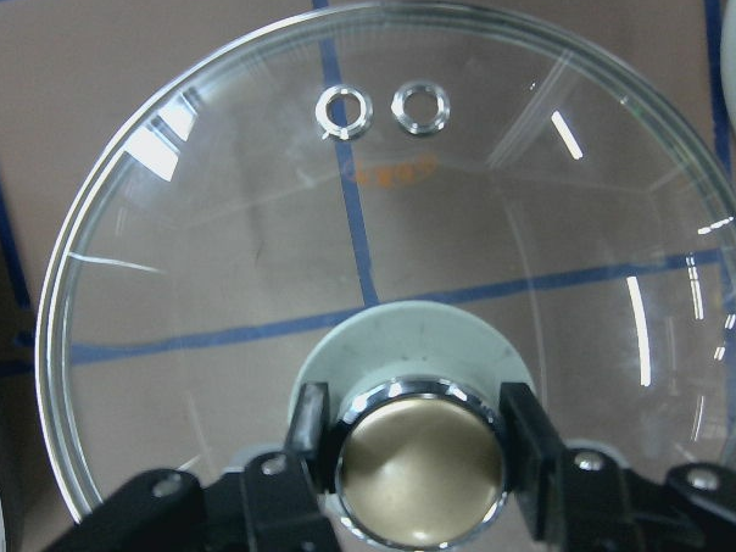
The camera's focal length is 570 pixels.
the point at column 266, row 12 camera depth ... 0.373 metres
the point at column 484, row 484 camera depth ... 0.130 metres
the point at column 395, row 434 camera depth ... 0.131 metres
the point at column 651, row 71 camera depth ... 0.373 metres
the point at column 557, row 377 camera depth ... 0.384 metres
